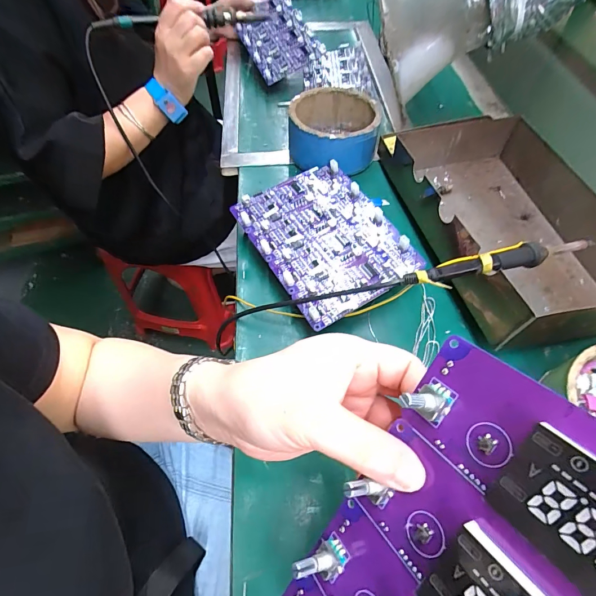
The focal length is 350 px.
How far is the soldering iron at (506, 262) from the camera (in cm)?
31.7
